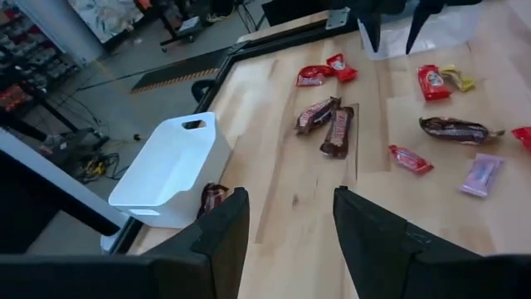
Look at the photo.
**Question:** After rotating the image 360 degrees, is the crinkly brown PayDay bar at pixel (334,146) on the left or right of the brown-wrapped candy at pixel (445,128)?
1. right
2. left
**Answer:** 2.

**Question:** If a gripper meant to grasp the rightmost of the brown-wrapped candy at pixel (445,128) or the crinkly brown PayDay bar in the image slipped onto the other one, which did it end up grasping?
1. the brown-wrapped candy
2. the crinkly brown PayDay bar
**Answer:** 2.

